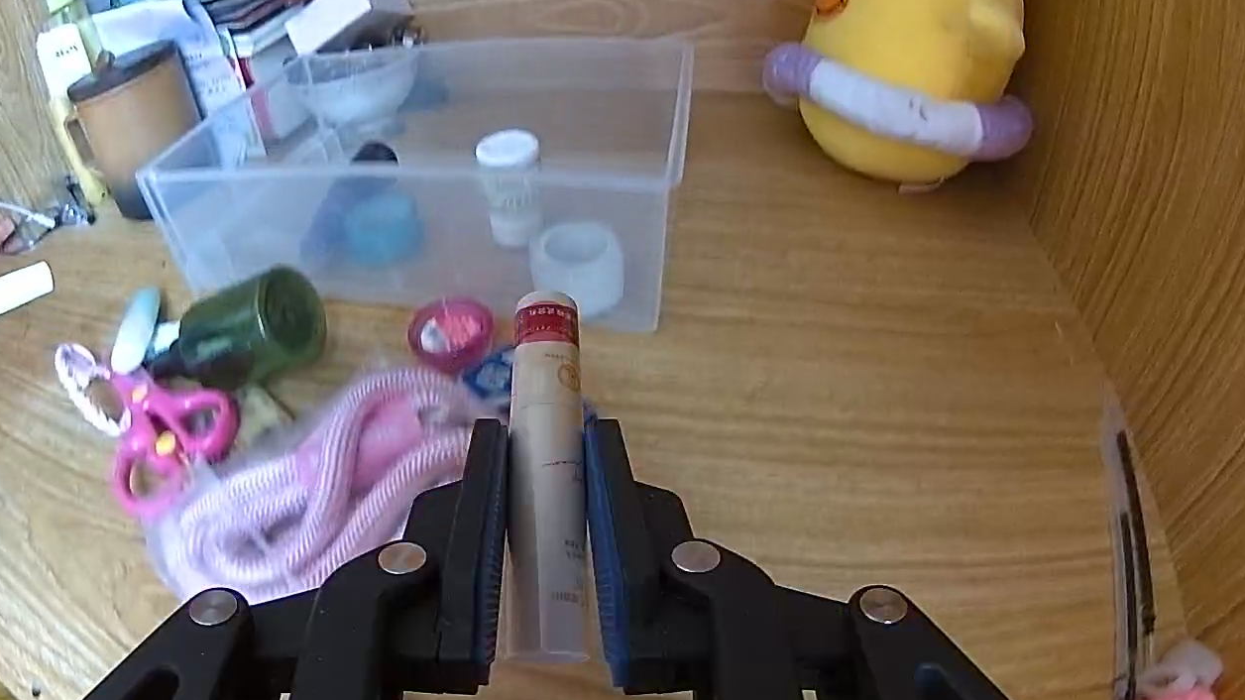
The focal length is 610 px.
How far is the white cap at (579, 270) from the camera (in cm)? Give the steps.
Real size ≈ 3.7 cm
Endpoints: (530, 270), (624, 270)
Size in pixels = 624 - 530 = 94 px
Depth = focal length × real size / size in pixels = 610 × 3.7 / 94 = 24.0 cm
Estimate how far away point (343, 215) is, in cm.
24.4
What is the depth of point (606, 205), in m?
0.21
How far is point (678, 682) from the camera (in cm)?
6.2
